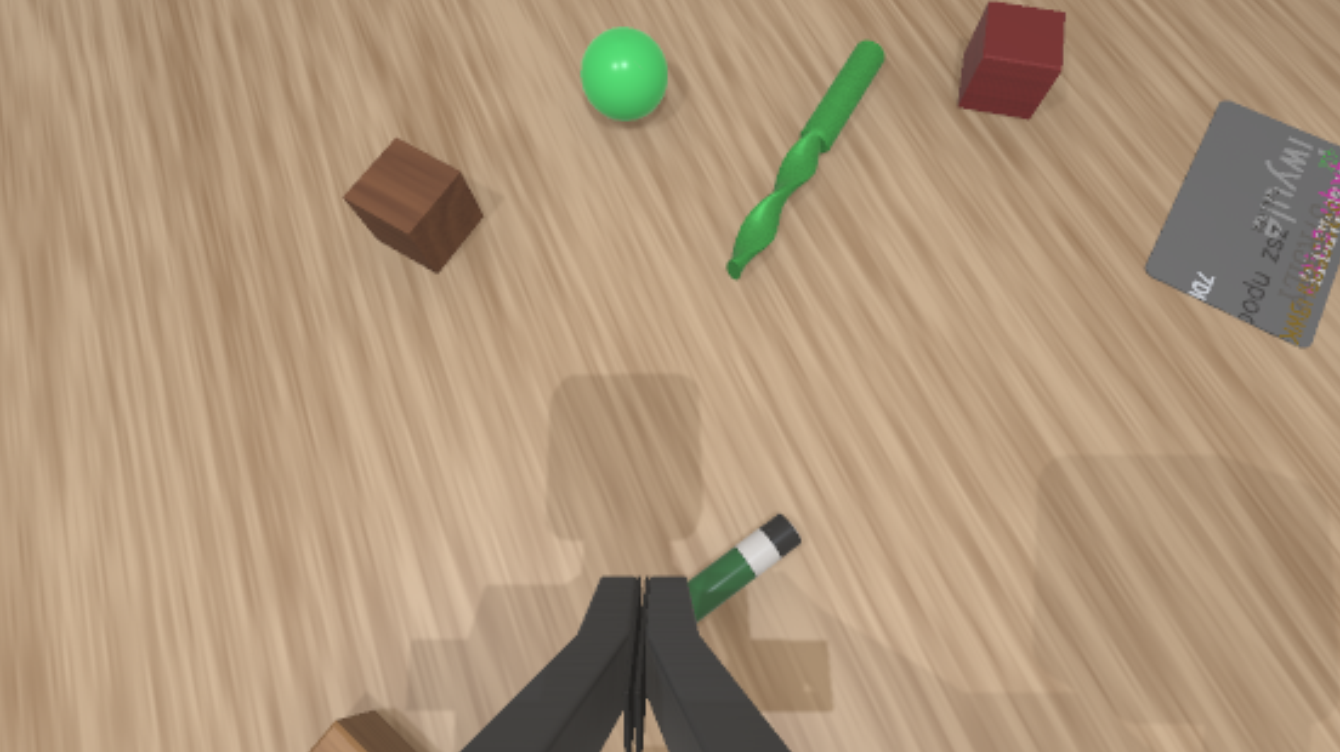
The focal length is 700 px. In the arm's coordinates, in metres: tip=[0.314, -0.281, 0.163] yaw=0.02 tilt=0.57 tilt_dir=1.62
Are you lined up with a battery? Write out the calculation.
Battery: pixel (741, 564)
Spot straight below the gripper: (658, 611)
Error right in the image ≈ 0.023 m
Error up in the image ≈ 0.013 m
Image right, in the arm's axes = (cos(yaw), sin(yaw)) = (cos(0.02), sin(0.02)) = (1.000, 0.020)
Image up, in the arm's axes = (-sin(yaw), cos(yaw)) = (-0.020, 1.000)
Move = error right × image right + error up × image up = 0.023 × (1.000, 0.020) + 0.013 × (-0.020, 1.000) = (0.023, 0.013) m
Target = tip + move = (0.314, -0.281) + (0.023, 0.013) = (0.337, -0.268) m
Distance to move = √(0.023² + 0.013²) = 0.026 m
Lined up (within 0.02 m)? 0.026 ≥ 0.02, so no
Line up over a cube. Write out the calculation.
Cube: pixel (416, 204)
Spot straight below the gripper: (658, 611)
Error right in the image ≈ -0.078 m
Error up in the image ≈ 0.121 m
Image right, in the arm's axes = (cos(yaw), sin(yaw)) = (cos(0.02), sin(0.02)) = (1.000, 0.020)
Image up, in the arm's axes = (-sin(yaw), cos(yaw)) = (-0.020, 1.000)
Move = error right × image right + error up × image up = -0.078 × (1.000, 0.020) + 0.121 × (-0.020, 1.000) = (-0.080, 0.119) m
Target = tip + move = (0.314, -0.281) + (-0.080, 0.119) = (0.234, -0.162) m
Distance to move = √((-0.080)² + 0.119²) = 0.143 m
Lined up before the move (within 0.02 m)? 0.143 ≥ 0.02, so no
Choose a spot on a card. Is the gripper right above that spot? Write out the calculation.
Card: pixel (1261, 221)
Spot straight below the gripper: (658, 611)
Error right in the image ≈ 0.207 m
Error up in the image ≈ 0.127 m
Image right, in the arm's axes = (cos(yaw), sin(yaw)) = (cos(0.02), sin(0.02)) = (1.000, 0.020)
Image up, in the arm's axes = (-sin(yaw), cos(yaw)) = (-0.020, 1.000)
Move = error right × image right + error up × image up = 0.207 × (1.000, 0.020) + 0.127 × (-0.020, 1.000) = (0.204, 0.131) m
Target = tip + move = (0.314, -0.281) + (0.204, 0.131) = (0.518, -0.150) m
Distance to move = √(0.204² + 0.131²) = 0.242 m
Lined up (within 0.02 m)? 0.242 ≥ 0.02, so no
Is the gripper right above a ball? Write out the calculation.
Ball: pixel (625, 73)
Spot straight below the gripper: (658, 611)
Error right in the image ≈ -0.013 m
Error up in the image ≈ 0.171 m
Image right, in the arm's axes = (cos(yaw), sin(yaw)) = (cos(0.02), sin(0.02)) = (1.000, 0.020)
Image up, in the arm's axes = (-sin(yaw), cos(yaw)) = (-0.020, 1.000)
Move = error right × image right + error up × image up = -0.013 × (1.000, 0.020) + 0.171 × (-0.020, 1.000) = (-0.016, 0.171) m
Target = tip + move = (0.314, -0.281) + (-0.016, 0.171) = (0.298, -0.110) m
Distance to move = √((-0.016)² + 0.171²) = 0.172 m
Lined up (within 0.02 m)? 0.172 ≥ 0.02, so no
